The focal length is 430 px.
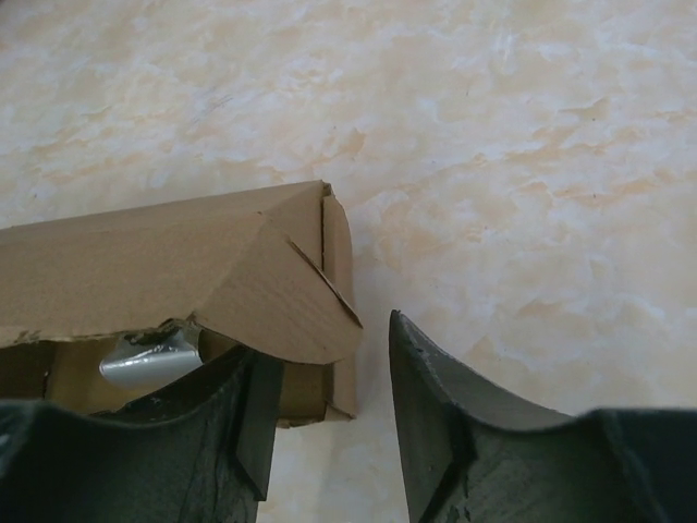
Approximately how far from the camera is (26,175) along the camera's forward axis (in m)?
0.318

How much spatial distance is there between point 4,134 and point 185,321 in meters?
0.393

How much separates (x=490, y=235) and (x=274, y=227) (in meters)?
0.151

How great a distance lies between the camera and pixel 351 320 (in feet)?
0.419

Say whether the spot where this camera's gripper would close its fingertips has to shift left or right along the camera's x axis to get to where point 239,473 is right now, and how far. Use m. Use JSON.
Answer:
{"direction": "left", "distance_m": 0.018}

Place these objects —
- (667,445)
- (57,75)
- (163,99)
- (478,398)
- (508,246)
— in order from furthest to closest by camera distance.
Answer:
(57,75) → (163,99) → (508,246) → (478,398) → (667,445)

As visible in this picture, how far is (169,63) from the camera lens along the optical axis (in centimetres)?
34.4

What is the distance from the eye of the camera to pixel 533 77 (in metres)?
0.265

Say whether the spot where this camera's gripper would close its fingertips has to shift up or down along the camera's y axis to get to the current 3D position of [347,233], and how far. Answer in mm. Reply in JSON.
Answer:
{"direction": "up", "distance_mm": 35}

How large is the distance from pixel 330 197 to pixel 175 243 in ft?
0.317

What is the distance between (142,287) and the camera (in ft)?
0.271

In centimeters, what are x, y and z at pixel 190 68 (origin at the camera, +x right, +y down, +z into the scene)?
(-12.6, -15.6, 33.6)

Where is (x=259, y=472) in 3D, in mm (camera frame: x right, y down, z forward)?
(-22, 51, 104)

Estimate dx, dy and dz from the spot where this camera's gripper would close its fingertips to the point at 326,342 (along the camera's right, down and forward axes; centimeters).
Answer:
(-0.2, 0.0, -3.9)

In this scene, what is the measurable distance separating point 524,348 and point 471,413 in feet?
0.468

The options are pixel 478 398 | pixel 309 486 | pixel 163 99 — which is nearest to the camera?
pixel 478 398

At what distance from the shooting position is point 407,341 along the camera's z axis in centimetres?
11.6

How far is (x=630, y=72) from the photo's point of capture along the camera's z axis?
0.253 meters

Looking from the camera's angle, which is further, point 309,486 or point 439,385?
point 309,486

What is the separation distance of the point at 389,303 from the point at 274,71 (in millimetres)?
203

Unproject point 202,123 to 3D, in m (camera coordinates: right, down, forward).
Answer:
(-0.105, -0.102, 0.305)

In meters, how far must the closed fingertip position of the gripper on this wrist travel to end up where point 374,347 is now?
0.067

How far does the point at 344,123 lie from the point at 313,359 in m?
0.211

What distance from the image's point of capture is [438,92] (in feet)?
0.902

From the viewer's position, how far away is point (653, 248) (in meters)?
0.205

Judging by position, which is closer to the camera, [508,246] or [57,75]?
[508,246]

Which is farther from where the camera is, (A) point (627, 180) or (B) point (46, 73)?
(B) point (46, 73)
